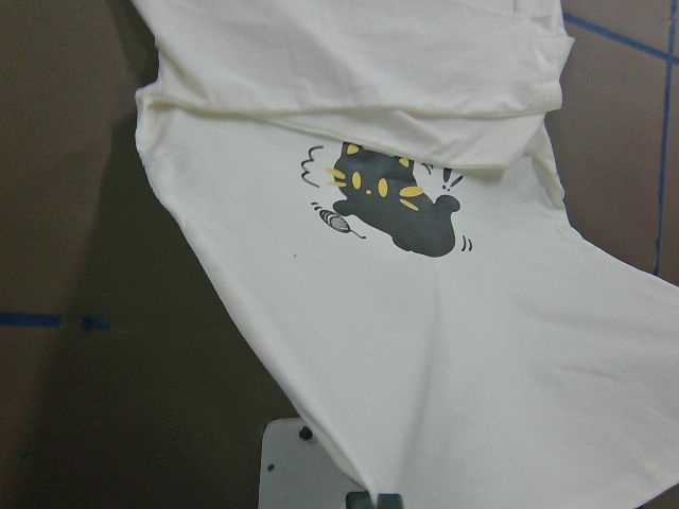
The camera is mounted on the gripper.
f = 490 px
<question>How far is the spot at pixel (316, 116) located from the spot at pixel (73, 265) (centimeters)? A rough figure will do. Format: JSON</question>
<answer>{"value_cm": 23}</answer>
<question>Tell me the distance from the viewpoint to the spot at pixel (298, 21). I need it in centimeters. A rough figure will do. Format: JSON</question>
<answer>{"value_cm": 40}</answer>
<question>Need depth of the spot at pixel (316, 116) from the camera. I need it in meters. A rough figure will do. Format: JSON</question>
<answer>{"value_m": 0.42}</answer>
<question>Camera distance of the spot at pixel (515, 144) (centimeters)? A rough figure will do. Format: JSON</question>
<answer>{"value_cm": 50}</answer>
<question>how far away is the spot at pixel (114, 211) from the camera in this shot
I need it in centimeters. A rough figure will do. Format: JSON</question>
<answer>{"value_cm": 40}</answer>
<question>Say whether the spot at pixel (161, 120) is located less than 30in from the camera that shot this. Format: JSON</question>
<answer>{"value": true}</answer>
